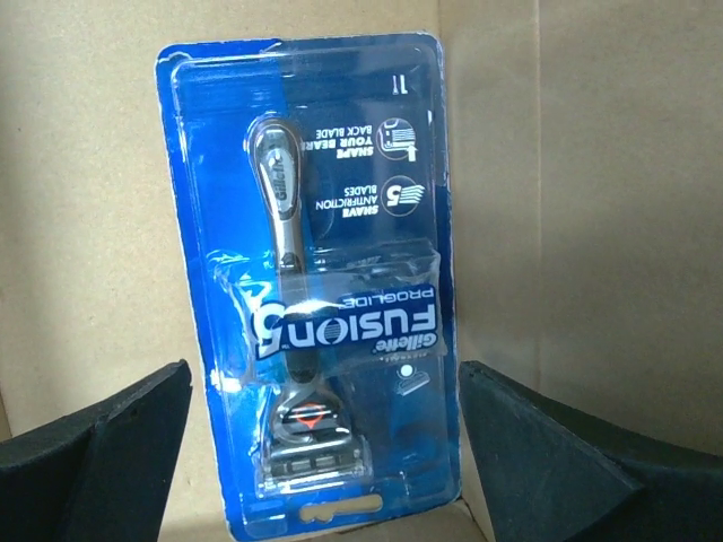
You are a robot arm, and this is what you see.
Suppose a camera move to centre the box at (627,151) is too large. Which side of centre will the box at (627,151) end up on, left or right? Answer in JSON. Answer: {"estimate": "left"}
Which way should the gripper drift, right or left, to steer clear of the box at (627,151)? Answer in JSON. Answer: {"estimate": "left"}
